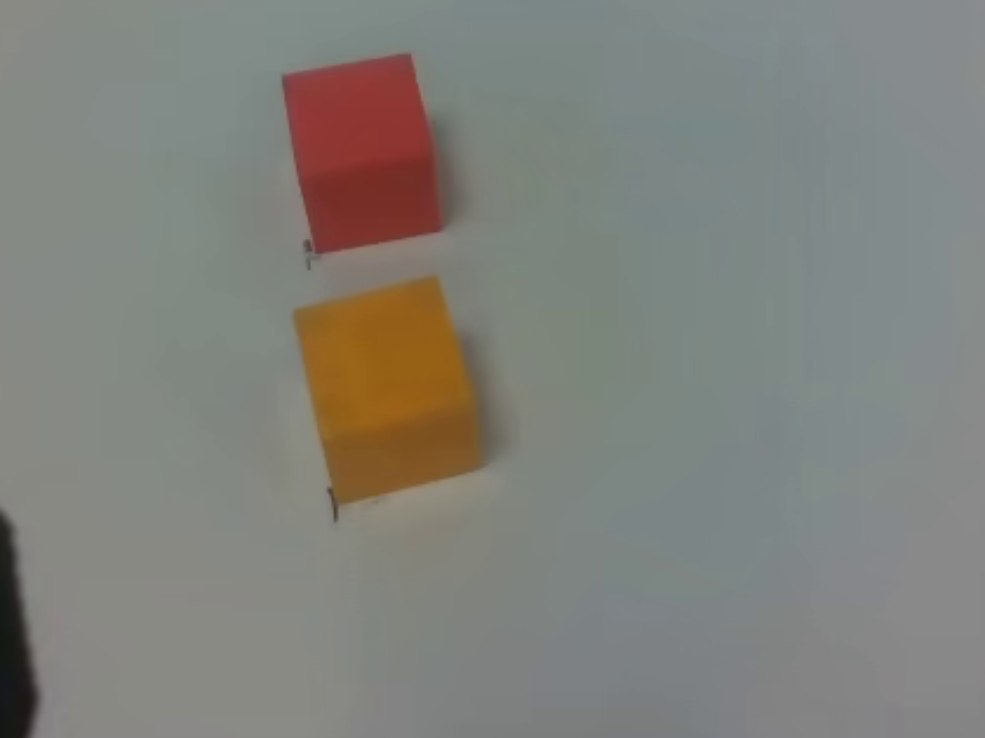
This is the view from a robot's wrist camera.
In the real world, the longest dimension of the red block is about 6 cm.
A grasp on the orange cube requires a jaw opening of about 4 cm.
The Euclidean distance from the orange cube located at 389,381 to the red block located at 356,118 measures 9 cm.
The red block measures 4 cm across.
